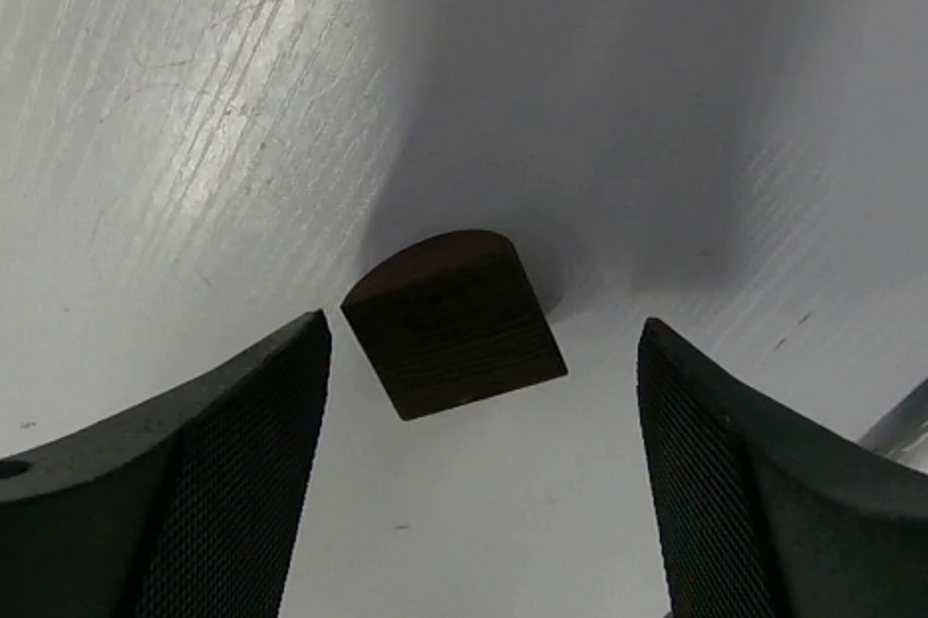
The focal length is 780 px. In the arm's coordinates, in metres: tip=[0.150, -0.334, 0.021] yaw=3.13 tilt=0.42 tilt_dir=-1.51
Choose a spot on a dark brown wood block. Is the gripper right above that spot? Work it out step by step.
Dark brown wood block: at (448, 324)
Spot straight below the gripper: (479, 323)
Gap right in the picture ≈ -0.006 m
Gap up in the picture ≈ 0.002 m
Picture right, in the arm's axes = (cos(yaw), sin(yaw)) = (cos(3.13), sin(3.13)) = (-1.000, 0.012)
Picture up, in the arm's axes = (-sin(yaw), cos(yaw)) = (-0.012, -1.000)
Move = gap right × picture right + gap up × picture up = -0.006 × (-1.000, 0.012) + 0.002 × (-0.012, -1.000) = (0.006, -0.002) m
New position = tip + move = (0.150, -0.334) + (0.006, -0.002) = (0.156, -0.336) m
Distance to move = √(0.006² + (-0.002)²) = 0.006 m
Lined up (within 0.02 m)? 0.006 < 0.02, so yes
